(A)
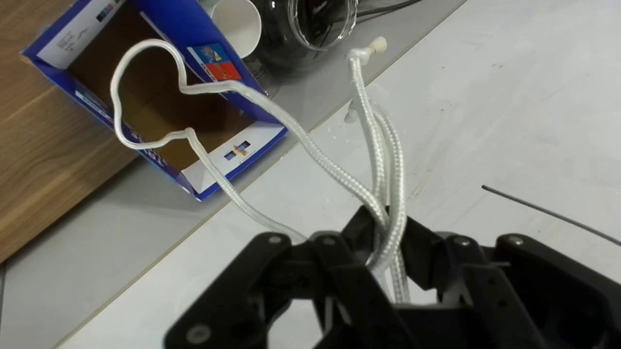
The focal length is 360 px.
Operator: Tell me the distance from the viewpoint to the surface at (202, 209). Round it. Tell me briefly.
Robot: Depth: 20 inches.
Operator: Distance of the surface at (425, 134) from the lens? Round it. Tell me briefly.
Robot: It's about 17 inches away.
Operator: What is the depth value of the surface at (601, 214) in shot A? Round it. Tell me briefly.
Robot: It's 12 inches away.
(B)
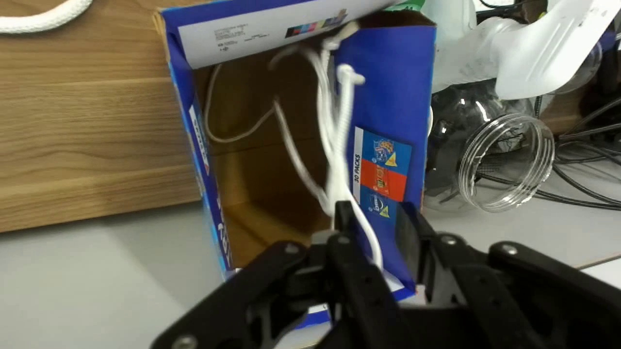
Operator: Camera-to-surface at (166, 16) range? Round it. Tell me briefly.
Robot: It's roughly 7 inches from the lens.
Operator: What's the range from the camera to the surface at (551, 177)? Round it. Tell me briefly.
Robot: The surface at (551, 177) sits about 23 inches away.
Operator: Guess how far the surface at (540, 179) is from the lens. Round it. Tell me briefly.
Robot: The depth is 17 inches.
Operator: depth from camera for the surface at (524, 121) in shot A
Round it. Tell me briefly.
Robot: Maybe 15 inches.
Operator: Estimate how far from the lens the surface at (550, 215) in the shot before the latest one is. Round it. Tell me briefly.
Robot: That's 12 inches.
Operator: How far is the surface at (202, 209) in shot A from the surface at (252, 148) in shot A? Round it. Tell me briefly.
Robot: The distance is about 4 inches.
